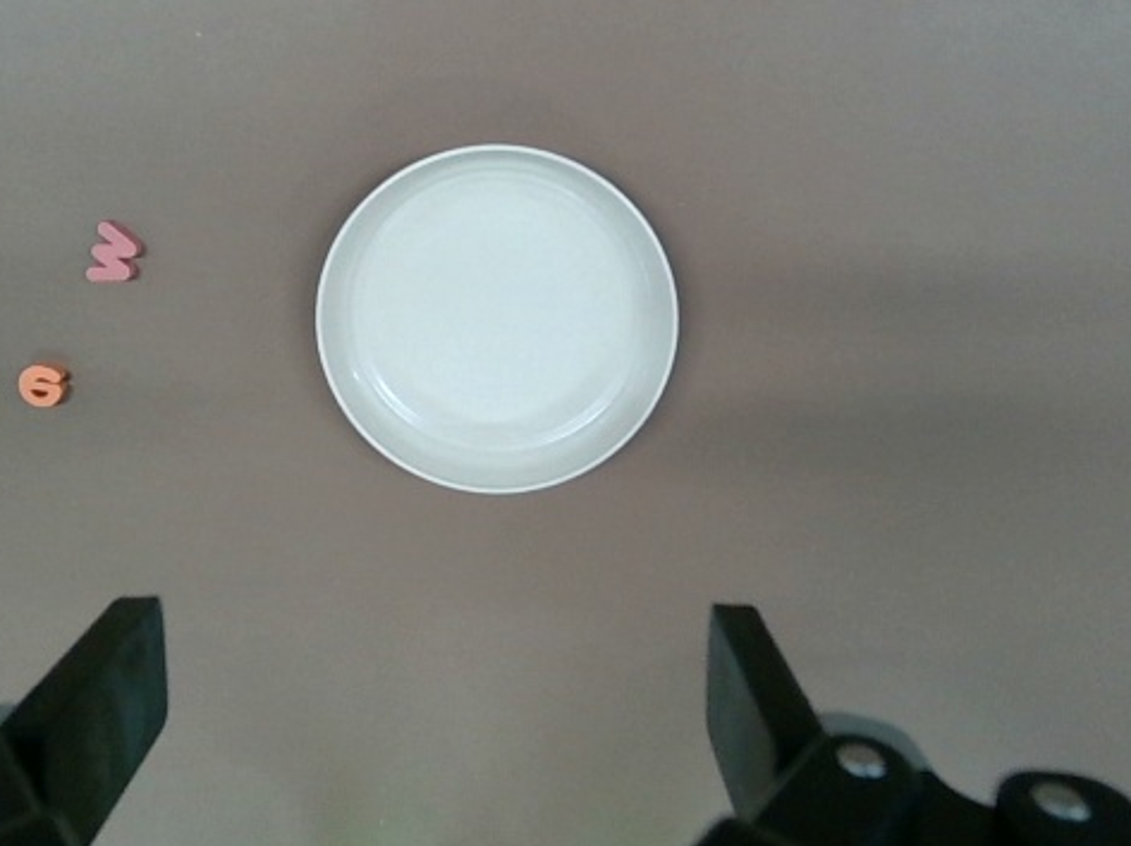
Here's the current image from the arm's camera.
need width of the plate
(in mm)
198
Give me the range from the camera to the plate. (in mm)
527
